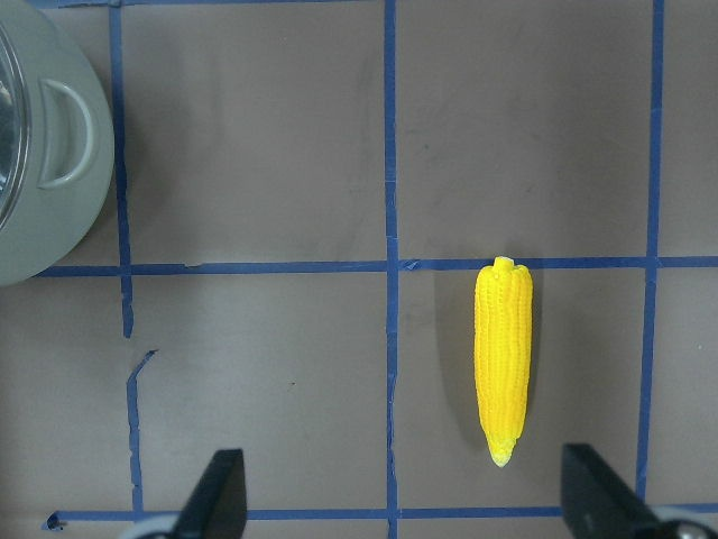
What depth would a depth sensor at the camera report for the corn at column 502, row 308? Roughly is fine. Say it as you would aloud.
Forty-three centimetres
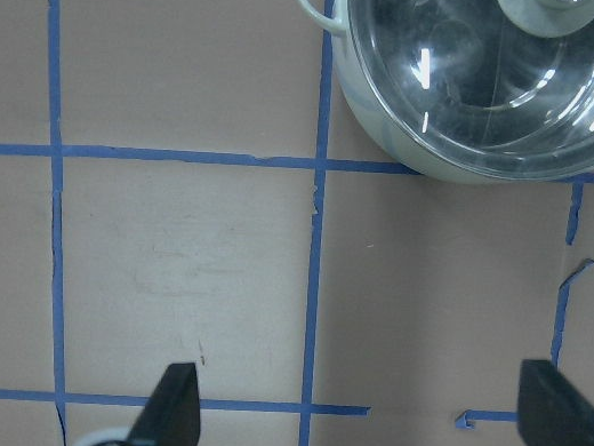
What depth would a depth sensor at the camera report for the pot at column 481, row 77? Roughly is fine. Say it as you would aloud.
Forty-two centimetres
